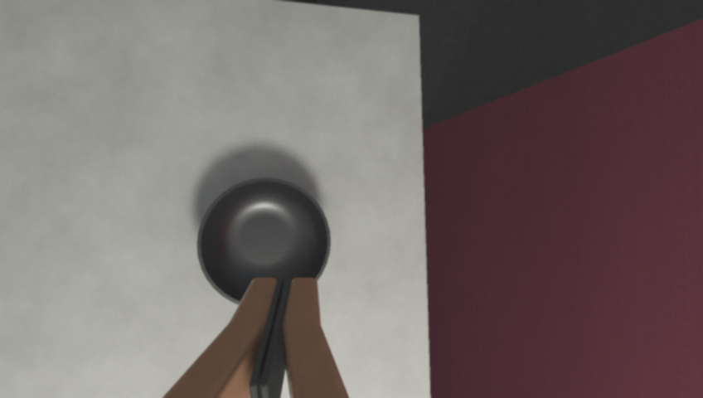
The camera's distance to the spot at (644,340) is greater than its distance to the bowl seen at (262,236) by 18.4cm.
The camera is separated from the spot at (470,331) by 96.2cm.
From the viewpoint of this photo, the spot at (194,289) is 35.0cm away.
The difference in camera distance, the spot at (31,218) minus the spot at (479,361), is -61.2cm.
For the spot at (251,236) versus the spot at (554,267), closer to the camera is the spot at (251,236).
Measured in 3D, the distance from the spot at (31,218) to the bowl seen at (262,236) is 18.1cm.
